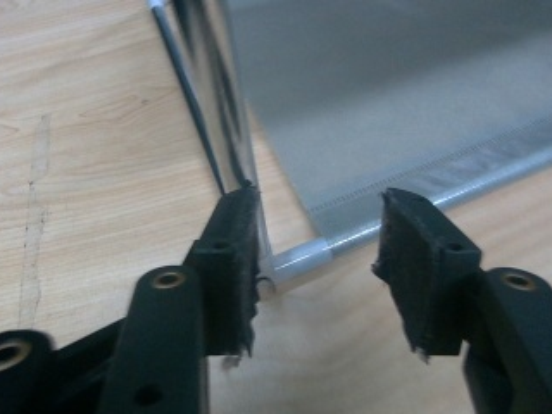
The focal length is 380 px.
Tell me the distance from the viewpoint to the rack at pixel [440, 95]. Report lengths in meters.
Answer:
0.211
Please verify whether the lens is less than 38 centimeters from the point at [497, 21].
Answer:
yes
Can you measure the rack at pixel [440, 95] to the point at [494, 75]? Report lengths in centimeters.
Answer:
3.7
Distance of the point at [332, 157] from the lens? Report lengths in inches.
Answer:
7.6
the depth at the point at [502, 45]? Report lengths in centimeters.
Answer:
22.9
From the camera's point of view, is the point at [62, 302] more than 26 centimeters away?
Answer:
no
